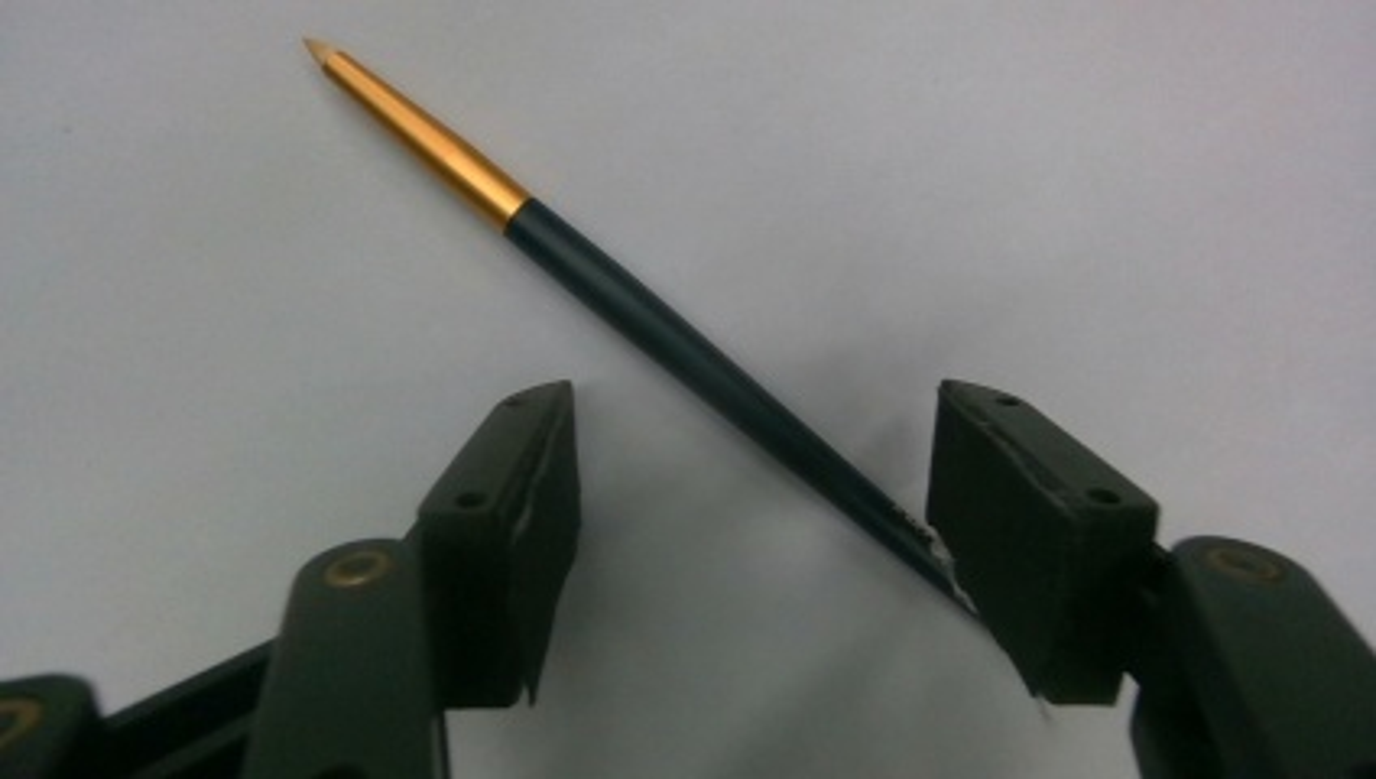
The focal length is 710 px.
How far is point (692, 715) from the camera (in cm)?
10.5
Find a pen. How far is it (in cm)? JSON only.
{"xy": [579, 267], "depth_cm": 10.2}
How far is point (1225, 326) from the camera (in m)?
0.122
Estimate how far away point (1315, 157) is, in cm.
12.7
